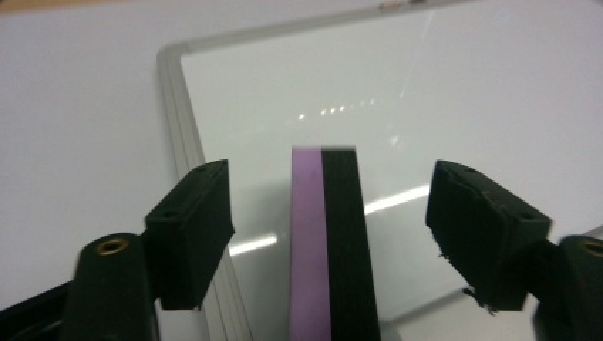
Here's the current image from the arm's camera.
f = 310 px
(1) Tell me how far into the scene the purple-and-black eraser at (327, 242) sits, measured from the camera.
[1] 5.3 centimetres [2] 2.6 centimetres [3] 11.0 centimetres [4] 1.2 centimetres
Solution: 3
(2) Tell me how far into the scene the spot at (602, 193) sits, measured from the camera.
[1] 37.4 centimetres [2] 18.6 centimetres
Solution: 2
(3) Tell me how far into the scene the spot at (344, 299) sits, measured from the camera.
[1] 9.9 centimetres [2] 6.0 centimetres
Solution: 1
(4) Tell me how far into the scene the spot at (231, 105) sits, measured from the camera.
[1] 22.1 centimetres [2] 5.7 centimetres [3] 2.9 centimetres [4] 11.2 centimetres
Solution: 1
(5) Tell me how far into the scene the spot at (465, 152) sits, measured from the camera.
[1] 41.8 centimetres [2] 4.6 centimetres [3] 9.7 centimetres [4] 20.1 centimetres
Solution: 4
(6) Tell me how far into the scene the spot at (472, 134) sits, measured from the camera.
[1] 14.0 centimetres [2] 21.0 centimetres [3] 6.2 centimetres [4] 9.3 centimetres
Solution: 2
